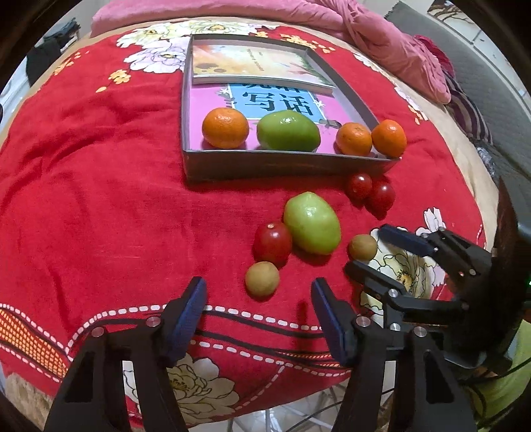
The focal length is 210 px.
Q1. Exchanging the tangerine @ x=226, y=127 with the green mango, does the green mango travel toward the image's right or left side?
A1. left

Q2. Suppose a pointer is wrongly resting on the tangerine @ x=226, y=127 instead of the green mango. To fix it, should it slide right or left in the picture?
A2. right

